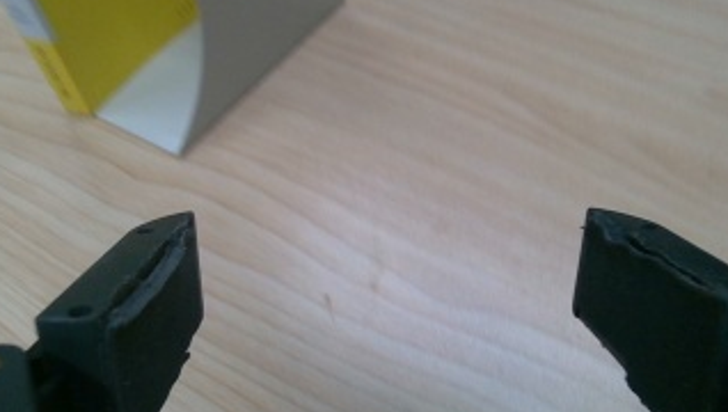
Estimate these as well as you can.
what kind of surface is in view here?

it's a light surface with a wood grain pattern.

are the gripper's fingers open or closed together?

they're open, with a wide gap between them.

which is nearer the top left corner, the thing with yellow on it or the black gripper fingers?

the thing with yellow on it

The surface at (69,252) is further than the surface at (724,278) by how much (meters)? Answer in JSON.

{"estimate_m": 0.110}

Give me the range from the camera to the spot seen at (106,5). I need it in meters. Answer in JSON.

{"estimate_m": 0.205}

